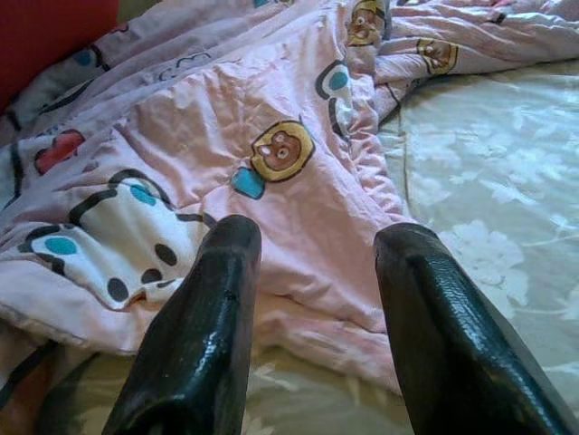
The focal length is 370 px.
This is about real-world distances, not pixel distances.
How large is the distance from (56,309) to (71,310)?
10 millimetres

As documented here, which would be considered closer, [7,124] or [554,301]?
[554,301]

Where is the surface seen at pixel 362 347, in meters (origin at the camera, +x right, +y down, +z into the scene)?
(0.060, 0.109, 0.301)

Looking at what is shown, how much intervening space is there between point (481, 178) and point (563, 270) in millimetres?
138

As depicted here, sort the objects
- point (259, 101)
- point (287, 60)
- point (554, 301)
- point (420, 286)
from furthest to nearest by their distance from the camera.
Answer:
point (287, 60) → point (259, 101) → point (554, 301) → point (420, 286)

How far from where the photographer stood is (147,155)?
0.407 m

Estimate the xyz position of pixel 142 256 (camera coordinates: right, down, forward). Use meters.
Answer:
(-0.140, 0.037, 0.340)

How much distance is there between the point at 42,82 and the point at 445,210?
0.637 metres

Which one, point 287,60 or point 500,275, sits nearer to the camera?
point 500,275

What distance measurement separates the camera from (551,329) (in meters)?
0.327

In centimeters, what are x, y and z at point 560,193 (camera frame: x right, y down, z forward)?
(32.5, -2.9, 42.7)

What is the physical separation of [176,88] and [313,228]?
0.246m

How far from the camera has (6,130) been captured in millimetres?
536

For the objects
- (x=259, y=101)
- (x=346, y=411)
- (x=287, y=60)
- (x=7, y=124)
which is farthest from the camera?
(x=7, y=124)

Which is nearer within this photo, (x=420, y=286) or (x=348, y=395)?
(x=420, y=286)

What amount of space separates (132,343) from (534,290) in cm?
37.8

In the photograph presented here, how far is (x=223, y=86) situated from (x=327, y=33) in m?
0.186

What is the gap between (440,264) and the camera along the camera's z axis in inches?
2.79

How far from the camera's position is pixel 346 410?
0.965 ft

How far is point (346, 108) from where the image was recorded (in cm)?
45.9

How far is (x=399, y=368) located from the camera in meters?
0.084

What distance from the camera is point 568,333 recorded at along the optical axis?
32.5cm

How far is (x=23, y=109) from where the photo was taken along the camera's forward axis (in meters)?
0.555
